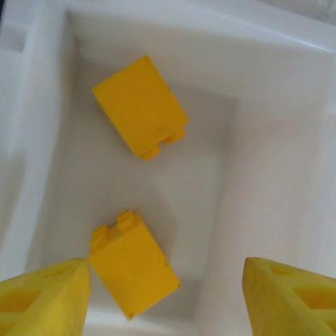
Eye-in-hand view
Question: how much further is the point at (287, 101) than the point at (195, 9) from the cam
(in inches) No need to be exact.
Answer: 1 in

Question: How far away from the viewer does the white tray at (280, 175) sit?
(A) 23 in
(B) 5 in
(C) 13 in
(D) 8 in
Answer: (B) 5 in

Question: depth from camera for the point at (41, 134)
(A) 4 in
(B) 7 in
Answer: (A) 4 in

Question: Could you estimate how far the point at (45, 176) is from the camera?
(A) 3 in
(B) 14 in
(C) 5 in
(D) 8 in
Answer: (C) 5 in

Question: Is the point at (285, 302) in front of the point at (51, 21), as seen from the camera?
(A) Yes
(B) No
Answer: (A) Yes

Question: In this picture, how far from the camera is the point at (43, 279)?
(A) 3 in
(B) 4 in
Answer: (A) 3 in

